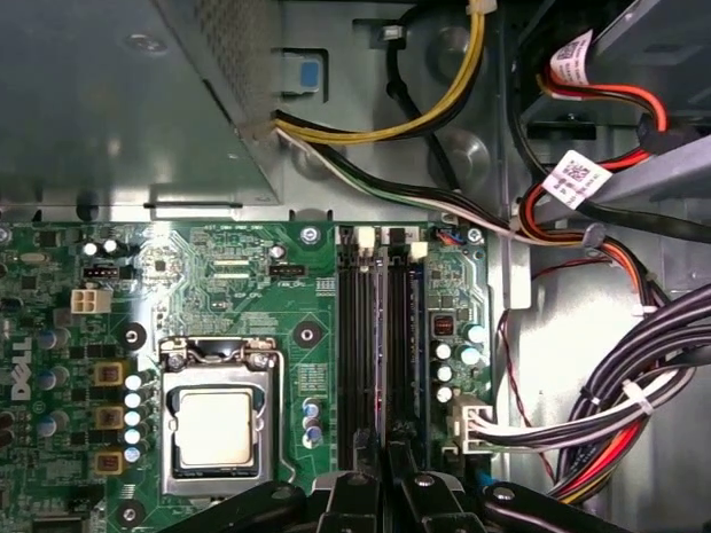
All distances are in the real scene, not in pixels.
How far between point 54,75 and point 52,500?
185 mm

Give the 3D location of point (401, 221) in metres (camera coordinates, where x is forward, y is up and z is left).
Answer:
(0.204, 0.020, -0.021)

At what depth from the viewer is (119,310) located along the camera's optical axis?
7.65 inches

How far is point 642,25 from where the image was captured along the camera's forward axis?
134mm

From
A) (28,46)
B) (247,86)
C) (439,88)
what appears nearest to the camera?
(28,46)

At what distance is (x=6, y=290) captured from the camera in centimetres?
19.3

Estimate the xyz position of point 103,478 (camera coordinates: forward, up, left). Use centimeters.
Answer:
(19.0, -9.0, 10.7)

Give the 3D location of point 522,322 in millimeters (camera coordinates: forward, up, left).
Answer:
(216, -27, -80)

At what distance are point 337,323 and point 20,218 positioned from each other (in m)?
0.150

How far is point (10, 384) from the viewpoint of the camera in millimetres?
190

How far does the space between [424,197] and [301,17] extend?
10.7 cm

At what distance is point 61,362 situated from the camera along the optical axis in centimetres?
19.2

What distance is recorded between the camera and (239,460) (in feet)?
0.616

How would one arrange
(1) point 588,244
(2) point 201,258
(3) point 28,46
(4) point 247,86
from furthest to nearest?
(2) point 201,258, (1) point 588,244, (4) point 247,86, (3) point 28,46

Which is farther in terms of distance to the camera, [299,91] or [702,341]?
[299,91]

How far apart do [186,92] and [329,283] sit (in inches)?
4.71

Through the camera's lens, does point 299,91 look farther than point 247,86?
Yes

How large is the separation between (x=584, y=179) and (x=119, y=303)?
0.603 feet

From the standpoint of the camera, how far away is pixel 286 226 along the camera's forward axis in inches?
7.89

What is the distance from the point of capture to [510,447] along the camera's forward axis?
0.539 ft

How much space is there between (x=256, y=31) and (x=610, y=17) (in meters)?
0.111

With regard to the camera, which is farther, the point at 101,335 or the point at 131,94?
the point at 101,335

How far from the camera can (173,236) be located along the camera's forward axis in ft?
0.648
